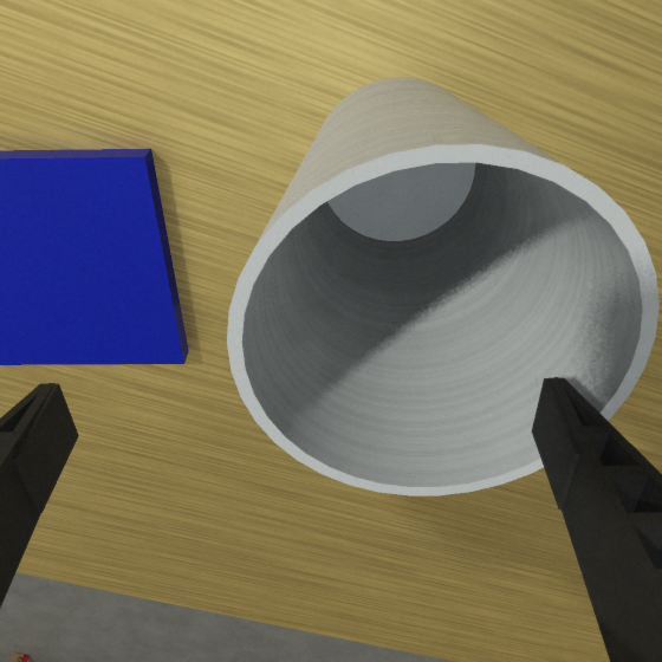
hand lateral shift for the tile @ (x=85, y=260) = Left by 8.5 centimetres.
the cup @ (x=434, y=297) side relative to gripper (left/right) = Right.
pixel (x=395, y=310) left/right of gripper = Right.
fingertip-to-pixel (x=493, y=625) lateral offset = Right by 10.5 centimetres.
